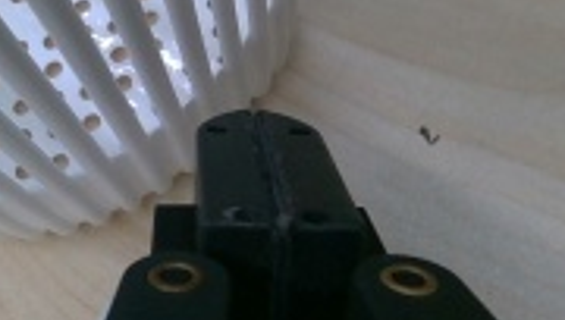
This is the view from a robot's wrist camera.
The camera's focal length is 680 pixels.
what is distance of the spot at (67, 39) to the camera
Approximately 84 millimetres.
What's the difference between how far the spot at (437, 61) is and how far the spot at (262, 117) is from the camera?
Approximately 43 millimetres.
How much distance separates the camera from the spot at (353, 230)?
Approximately 77 millimetres.
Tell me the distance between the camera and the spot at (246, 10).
Approximately 120 millimetres.
